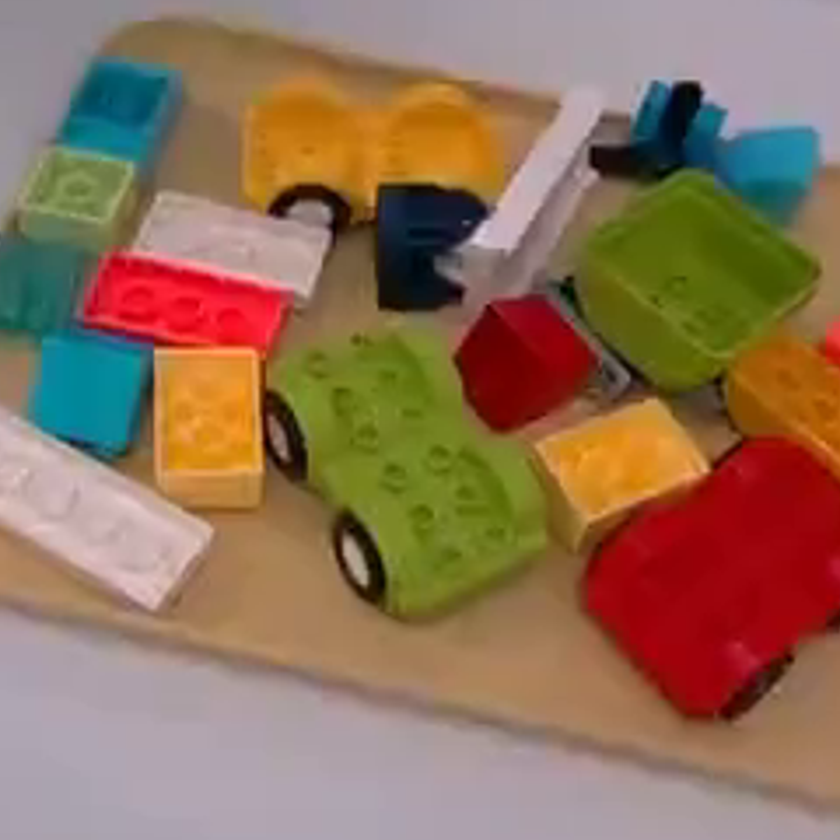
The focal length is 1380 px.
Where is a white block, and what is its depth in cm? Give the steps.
Position in the image: (110, 530)
Opposite edges: (25, 540), (75, 452)
Span in the image = √((75 − 25)² + (540 − 452)²) = 101 px
Real span ≈ 3.1 cm
Depth = focal length × real span ÷ span in the image = 1380 × 3.1 ÷ 101 = 42.4 cm
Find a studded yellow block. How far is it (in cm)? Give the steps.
Position in the image: (204, 383)
Opposite edges: (155, 427), (260, 427)
Span in the image = 260 − 155 = 105 px
Real span ≈ 3.2 cm
Depth = focal length × real span ÷ span in the image = 1380 × 3.2 ÷ 105 = 42.1 cm
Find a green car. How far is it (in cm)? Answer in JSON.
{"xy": [365, 418], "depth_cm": 42.8}
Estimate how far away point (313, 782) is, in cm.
37.8
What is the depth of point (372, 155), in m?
0.50
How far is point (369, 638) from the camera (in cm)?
40.4
